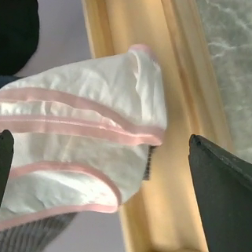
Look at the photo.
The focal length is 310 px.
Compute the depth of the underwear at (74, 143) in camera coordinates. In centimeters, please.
29.4 cm.
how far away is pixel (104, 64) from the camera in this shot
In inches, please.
11.2 in or so.
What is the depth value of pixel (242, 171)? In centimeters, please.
Roughly 10.1 cm from the viewpoint.
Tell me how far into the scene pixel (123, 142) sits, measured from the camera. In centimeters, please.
Estimated at 29.4 cm.
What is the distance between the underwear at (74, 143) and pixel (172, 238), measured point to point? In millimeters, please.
Approximately 309 mm.
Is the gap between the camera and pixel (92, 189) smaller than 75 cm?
Yes.
